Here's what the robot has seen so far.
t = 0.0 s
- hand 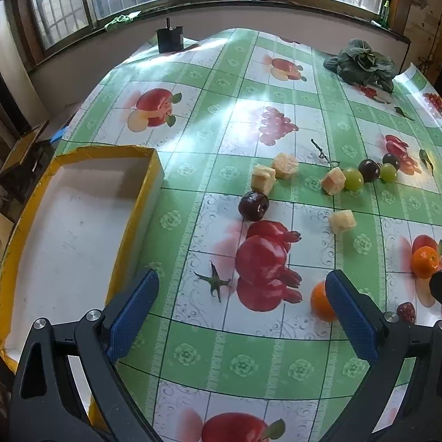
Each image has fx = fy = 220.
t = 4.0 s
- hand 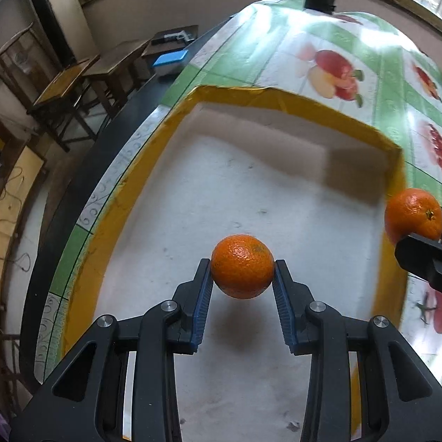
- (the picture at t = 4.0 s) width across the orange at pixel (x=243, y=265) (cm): 3.3
